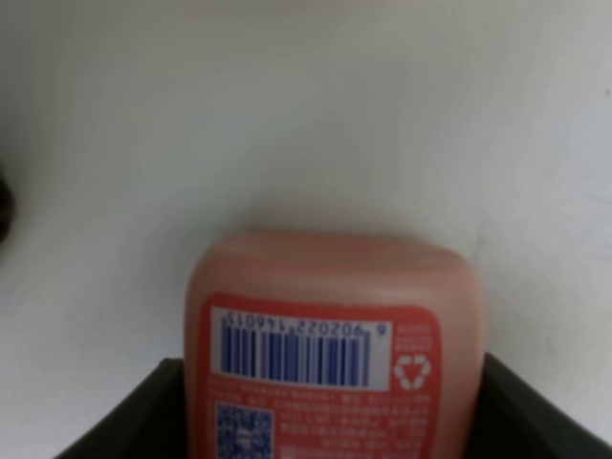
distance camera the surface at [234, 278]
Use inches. About 3.7 in from the camera.
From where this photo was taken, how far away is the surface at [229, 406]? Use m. I'd say 0.096 m.
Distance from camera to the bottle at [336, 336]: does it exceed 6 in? Nope
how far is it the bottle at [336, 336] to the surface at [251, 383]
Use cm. ~1.6 cm
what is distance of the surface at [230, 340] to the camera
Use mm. About 95 mm.
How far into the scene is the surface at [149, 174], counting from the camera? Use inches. I'd estimate 4.8 in.
